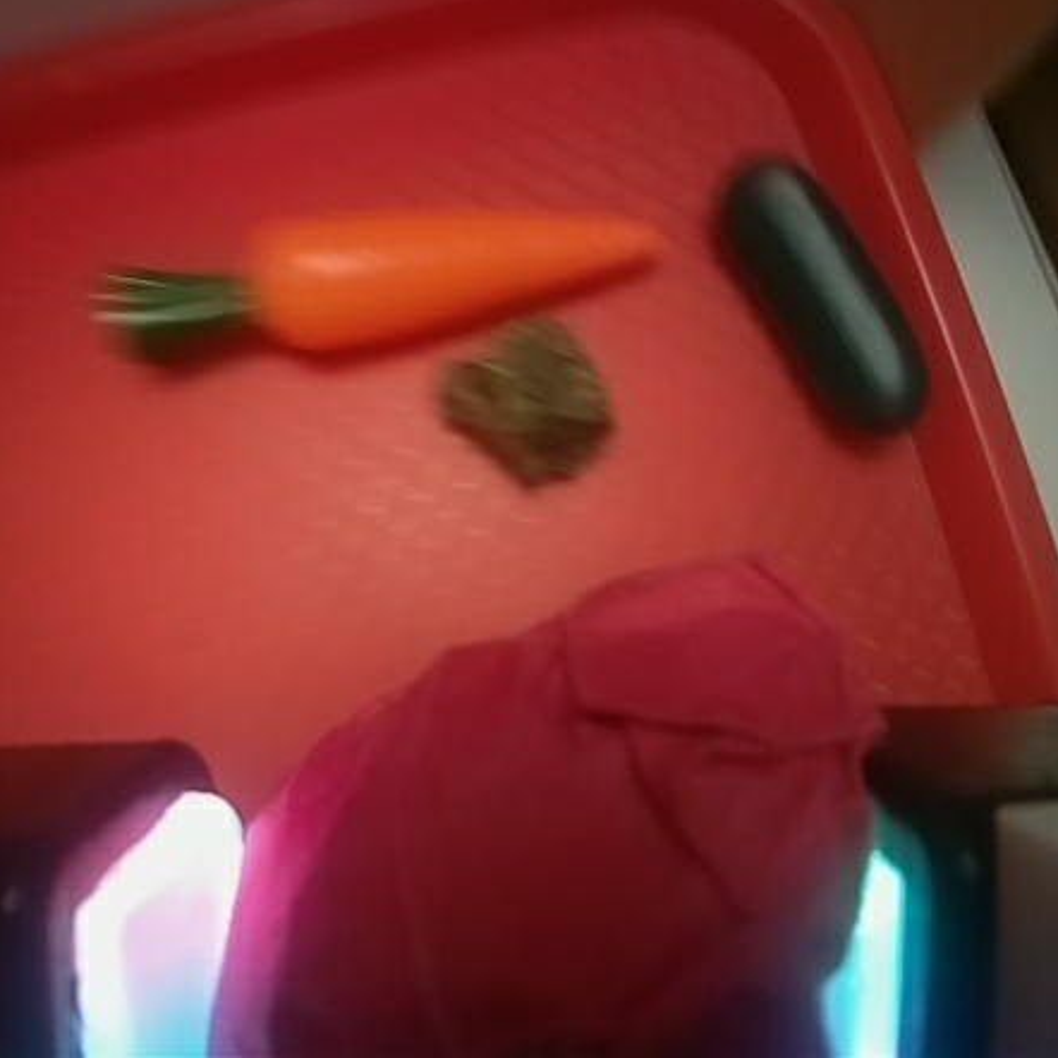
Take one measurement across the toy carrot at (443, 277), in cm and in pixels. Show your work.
Actual size ≈ 13.2 cm
Edge pixels: (98, 299), (642, 265)
Size in pixels = √((642 − 98)² + (299 − 265)²) = 545 px
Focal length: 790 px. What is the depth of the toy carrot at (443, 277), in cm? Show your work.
Distance from the camera = focal length × actual size / size in pixels = 790 × 13.2 / 545 = 19.1 cm
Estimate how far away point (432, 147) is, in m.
0.205
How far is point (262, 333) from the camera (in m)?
0.197
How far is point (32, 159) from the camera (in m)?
0.202
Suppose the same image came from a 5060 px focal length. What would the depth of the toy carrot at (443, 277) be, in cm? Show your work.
Distance from the camera = focal length × actual size / size in pixels = 5060 × 13.2 / 545 = 122.6 cm
